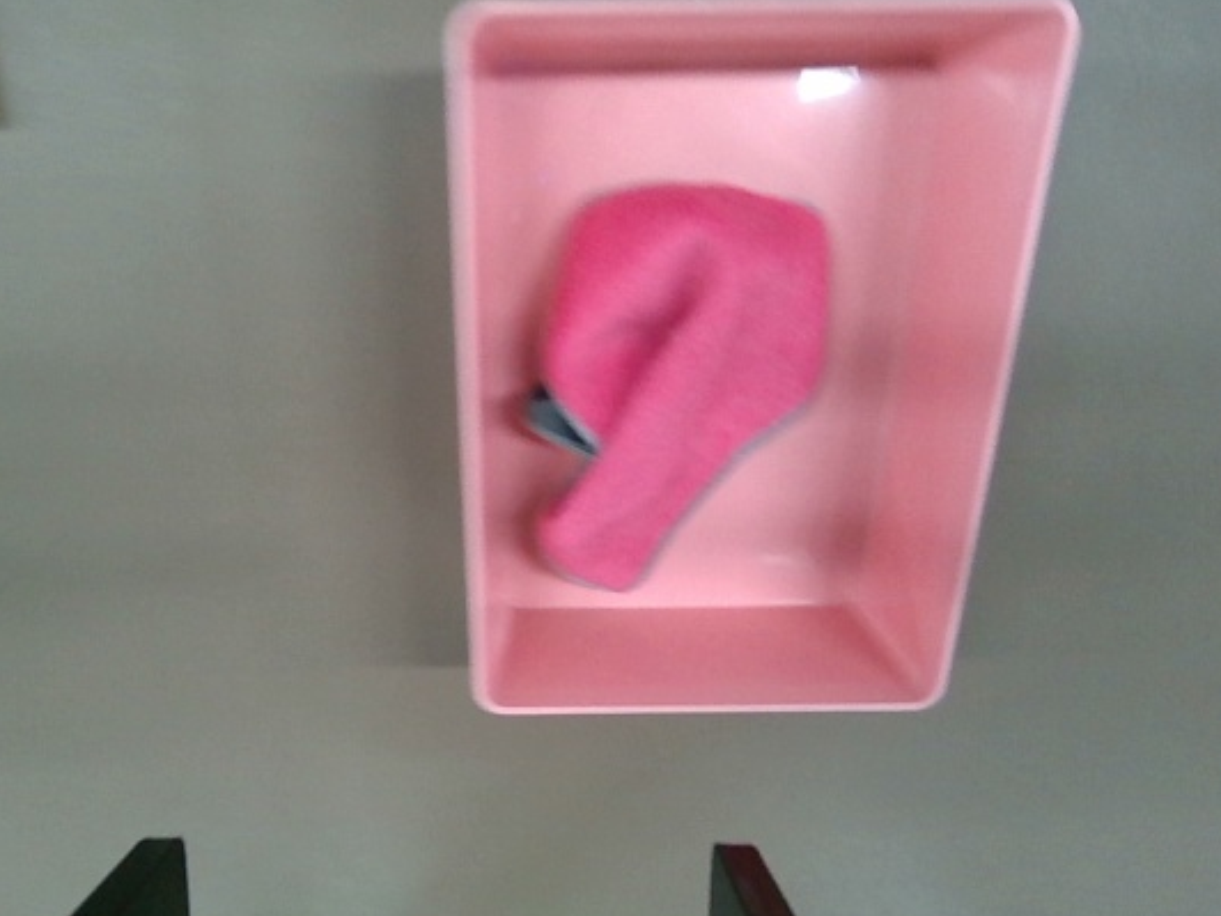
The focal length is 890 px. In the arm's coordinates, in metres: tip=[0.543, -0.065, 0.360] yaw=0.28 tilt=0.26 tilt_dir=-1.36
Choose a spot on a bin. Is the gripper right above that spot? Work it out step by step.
Bin: pixel (696, 669)
Spot straight below the gripper: (500, 412)
Offset right in the image ≈ 0.106 m
Offset up in the image ≈ -0.129 m
Image right, in the arm's axes = (cos(yaw), sin(yaw)) = (cos(0.28), sin(0.28)) = (0.961, 0.276)
Image up, in the arm's axes = (-sin(yaw), cos(yaw)) = (-0.276, 0.961)
Move = offset right · image right + offset up · image up = 0.106 · (0.961, 0.276) + (-0.129) · (-0.276, 0.961) = (0.137, -0.095) m
Target = tip + move = (0.543, -0.065) + (0.137, -0.095) = (0.680, -0.160) m
Length of the move = √(0.137² + (-0.095)²) = 0.167 m
Lined up (within 0.02 m)? 0.167 ≥ 0.02, so no
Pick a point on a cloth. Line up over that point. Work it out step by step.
Cloth: pixel (675, 366)
Spot straight below the gripper: (500, 412)
Offset right in the image ≈ 0.091 m
Offset up in the image ≈ 0.033 m
Image right, in the arm's axes = (cos(yaw), sin(yaw)) = (cos(0.28), sin(0.28)) = (0.961, 0.276)
Image up, in the arm's axes = (-sin(yaw), cos(yaw)) = (-0.276, 0.961)
Move = offset right · image right + offset up · image up = 0.091 · (0.961, 0.276) + 0.033 · (-0.276, 0.961) = (0.078, 0.057) m
Target = tip + move = (0.543, -0.065) + (0.078, 0.057) = (0.621, -0.008) m
Length of the move = √(0.078² + 0.057²) = 0.097 m
Lined up before moving (within 0.02 m)? 0.097 ≥ 0.02, so no
